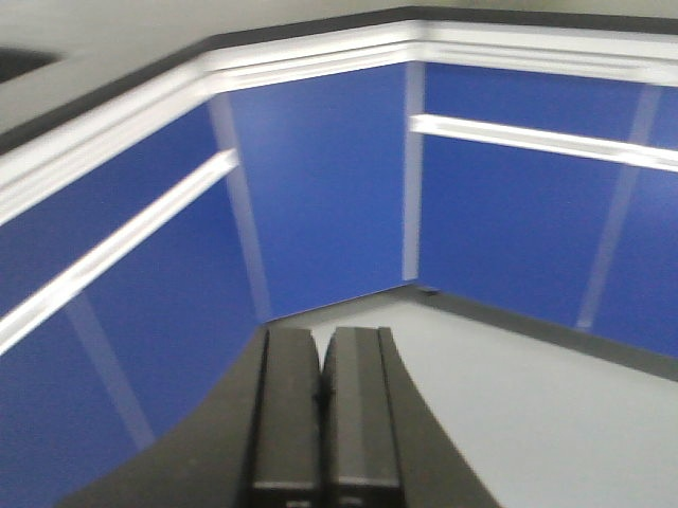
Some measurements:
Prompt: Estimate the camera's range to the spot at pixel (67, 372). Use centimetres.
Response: I'd estimate 72.8 centimetres.

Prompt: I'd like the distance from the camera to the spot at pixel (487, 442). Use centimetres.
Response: The spot at pixel (487, 442) sits about 111.4 centimetres away.

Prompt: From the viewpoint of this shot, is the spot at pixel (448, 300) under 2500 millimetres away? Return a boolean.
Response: true

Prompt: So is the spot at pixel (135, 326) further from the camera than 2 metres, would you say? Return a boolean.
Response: false

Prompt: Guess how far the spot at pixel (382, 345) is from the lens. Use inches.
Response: 4.2 inches from the camera.

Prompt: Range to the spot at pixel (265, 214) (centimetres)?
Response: 104.4 centimetres from the camera.

